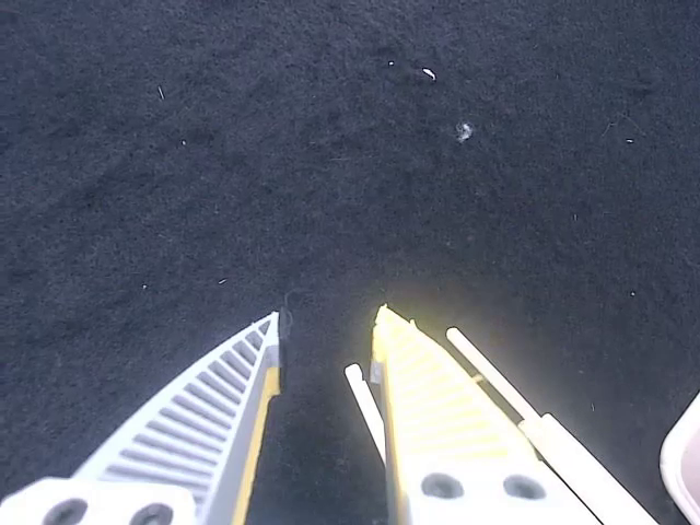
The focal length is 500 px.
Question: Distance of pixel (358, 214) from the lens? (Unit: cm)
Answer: From the lens, pixel (358, 214) is about 20.6 centimeters away.

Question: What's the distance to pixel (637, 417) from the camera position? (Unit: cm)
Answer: Pixel (637, 417) sits 21.7 centimeters from the camera.

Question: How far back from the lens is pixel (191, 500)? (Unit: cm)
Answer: Measured from the camera, pixel (191, 500) is 7.2 centimeters away.

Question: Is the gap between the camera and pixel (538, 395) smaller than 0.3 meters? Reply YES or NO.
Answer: YES

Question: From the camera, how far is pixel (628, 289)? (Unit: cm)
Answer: Pixel (628, 289) has a depth from the camera of 23.5 centimeters.

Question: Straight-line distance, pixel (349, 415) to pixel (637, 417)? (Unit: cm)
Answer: The distance from pixel (349, 415) to pixel (637, 417) is 13.1 centimeters.

